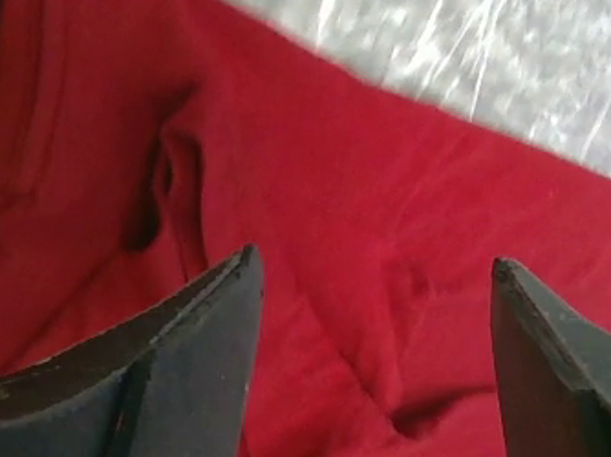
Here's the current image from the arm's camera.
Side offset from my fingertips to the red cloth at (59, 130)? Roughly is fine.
Something like 86mm to the left.
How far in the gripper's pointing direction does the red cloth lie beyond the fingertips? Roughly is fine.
The red cloth: 49mm.
